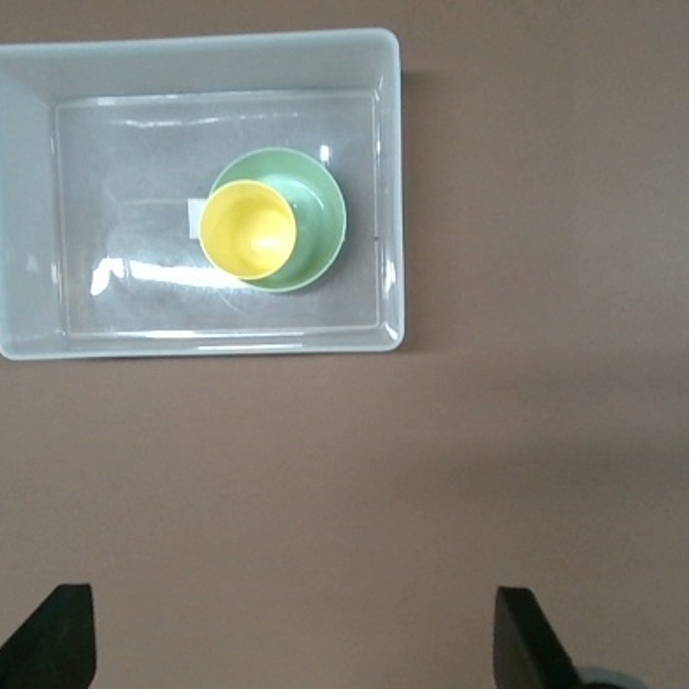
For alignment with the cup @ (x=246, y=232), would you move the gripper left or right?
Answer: Left.
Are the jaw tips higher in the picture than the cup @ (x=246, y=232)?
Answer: No.
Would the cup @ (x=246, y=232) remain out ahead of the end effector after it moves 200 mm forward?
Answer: Yes.
